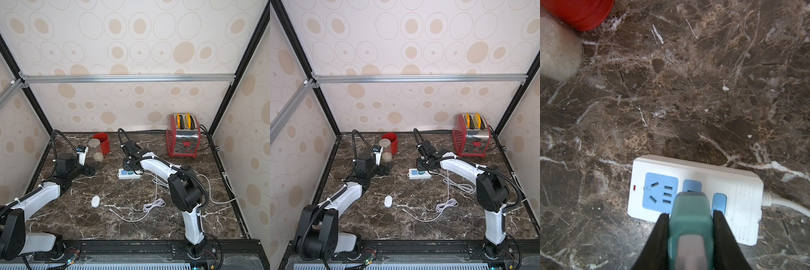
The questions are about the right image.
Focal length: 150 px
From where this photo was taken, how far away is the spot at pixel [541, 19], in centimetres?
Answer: 16.9 centimetres.
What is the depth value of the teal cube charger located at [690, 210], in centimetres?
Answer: Approximately 9.2 centimetres.
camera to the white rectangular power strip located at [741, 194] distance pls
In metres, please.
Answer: Somewhere near 0.132 metres.
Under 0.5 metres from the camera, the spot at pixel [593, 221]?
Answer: yes
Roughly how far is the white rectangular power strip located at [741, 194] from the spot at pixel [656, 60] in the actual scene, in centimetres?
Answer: I get 16.9 centimetres.
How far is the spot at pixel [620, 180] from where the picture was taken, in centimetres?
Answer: That's 19.9 centimetres.
